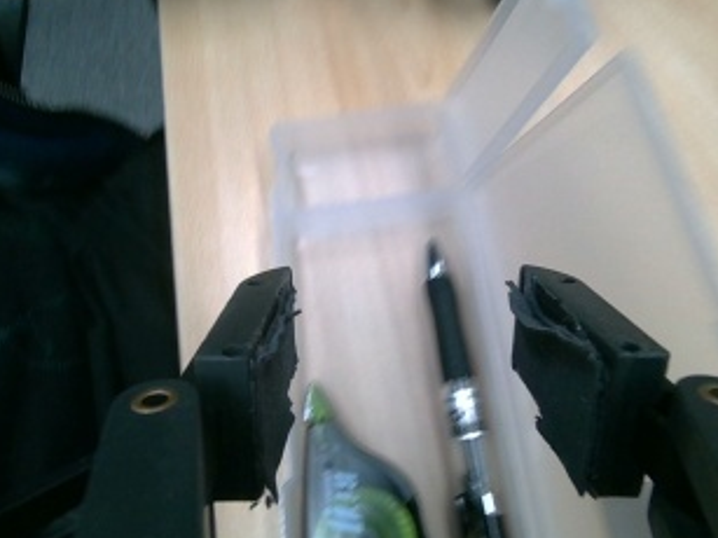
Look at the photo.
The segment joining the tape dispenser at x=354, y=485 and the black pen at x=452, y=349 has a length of 6 centimeters.
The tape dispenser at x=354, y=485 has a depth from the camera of 17 centimeters.
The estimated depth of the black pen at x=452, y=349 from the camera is 18 centimeters.
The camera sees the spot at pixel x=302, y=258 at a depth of 21 centimeters.
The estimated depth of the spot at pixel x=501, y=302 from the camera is 19 centimeters.
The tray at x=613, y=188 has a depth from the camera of 20 centimeters.
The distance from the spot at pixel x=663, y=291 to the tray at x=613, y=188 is 5 centimeters.
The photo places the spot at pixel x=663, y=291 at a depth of 19 centimeters.
